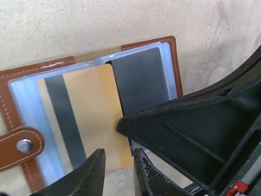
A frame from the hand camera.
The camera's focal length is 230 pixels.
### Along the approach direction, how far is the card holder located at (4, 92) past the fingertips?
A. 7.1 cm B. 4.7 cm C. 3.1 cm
C

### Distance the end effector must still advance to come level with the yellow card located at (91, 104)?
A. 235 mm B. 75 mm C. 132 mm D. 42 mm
D

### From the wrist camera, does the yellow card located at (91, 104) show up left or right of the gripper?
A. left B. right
A

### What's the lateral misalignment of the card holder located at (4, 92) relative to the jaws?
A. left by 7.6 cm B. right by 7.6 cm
A

